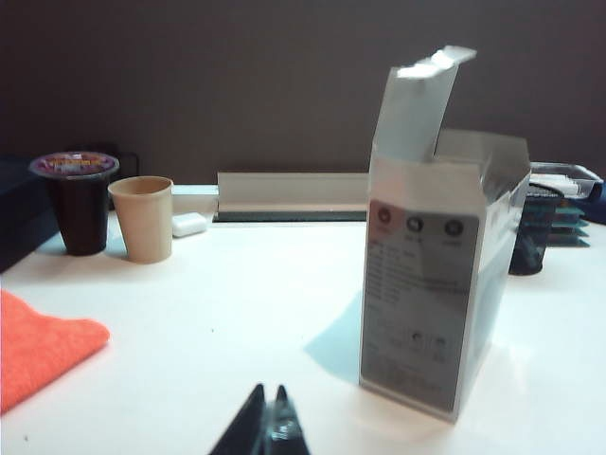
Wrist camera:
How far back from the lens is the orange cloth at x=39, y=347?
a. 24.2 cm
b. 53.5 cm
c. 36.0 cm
c.
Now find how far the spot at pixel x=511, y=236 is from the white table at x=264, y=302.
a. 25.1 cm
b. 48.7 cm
a.
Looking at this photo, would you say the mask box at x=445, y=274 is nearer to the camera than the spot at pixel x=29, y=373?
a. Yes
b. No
a.
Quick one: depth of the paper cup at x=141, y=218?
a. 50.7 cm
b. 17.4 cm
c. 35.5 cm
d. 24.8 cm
a.
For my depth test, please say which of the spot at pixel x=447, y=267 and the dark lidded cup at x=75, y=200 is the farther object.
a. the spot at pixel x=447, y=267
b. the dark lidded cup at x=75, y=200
b.
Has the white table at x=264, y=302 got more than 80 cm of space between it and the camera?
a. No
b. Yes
a.
